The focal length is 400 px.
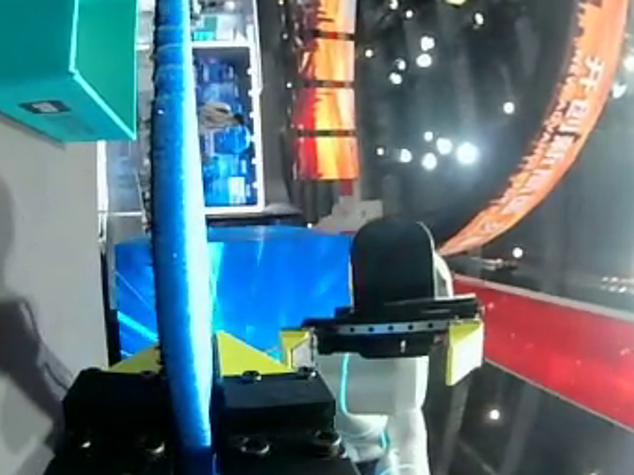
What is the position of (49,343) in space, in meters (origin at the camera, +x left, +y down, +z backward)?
(0.413, 0.187, -0.512)

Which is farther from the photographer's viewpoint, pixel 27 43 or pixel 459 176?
pixel 459 176

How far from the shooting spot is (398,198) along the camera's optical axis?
22.344 ft

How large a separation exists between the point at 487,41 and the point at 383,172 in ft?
9.770

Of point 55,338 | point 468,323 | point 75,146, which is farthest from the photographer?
point 75,146

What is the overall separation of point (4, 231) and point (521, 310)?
4993 mm

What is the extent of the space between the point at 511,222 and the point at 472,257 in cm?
100.3

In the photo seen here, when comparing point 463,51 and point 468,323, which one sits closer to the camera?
point 468,323

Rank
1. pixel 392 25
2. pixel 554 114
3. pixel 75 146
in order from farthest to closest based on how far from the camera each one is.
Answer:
pixel 392 25 → pixel 554 114 → pixel 75 146

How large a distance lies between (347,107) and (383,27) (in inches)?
66.34

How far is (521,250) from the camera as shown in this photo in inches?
198.61

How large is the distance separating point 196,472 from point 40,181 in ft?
1.968

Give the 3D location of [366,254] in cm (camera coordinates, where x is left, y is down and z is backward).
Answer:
(-3.9, 1.3, -30.9)

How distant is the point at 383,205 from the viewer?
707.0 centimetres

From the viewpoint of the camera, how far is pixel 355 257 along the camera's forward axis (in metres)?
0.312

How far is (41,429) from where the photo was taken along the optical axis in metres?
0.439

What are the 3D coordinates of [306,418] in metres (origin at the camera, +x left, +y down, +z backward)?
(0.000, 0.035, -0.071)

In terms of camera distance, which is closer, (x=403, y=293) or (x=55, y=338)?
(x=403, y=293)

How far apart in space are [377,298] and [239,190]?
636.6 cm

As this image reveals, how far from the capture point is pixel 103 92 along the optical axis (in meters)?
0.605

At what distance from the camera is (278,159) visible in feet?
21.896

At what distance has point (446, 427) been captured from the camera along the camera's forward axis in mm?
5868

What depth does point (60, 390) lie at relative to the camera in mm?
538
